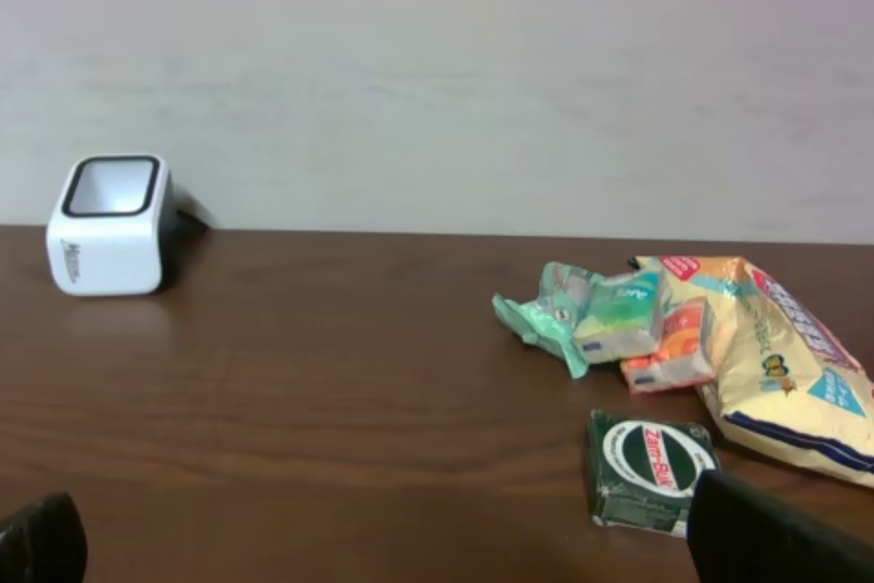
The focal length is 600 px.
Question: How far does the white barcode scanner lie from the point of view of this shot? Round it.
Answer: 0.47 m

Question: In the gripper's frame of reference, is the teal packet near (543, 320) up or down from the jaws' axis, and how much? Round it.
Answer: 0.10 m down

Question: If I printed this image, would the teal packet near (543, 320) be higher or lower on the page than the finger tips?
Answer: Higher

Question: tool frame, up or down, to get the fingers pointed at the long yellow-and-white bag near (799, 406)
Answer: Down

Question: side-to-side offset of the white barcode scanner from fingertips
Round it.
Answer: 0.21 m left

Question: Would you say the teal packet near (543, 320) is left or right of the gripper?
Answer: Right

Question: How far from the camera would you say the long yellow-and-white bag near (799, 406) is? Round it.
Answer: 0.31 m

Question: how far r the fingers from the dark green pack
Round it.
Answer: 0.27 m

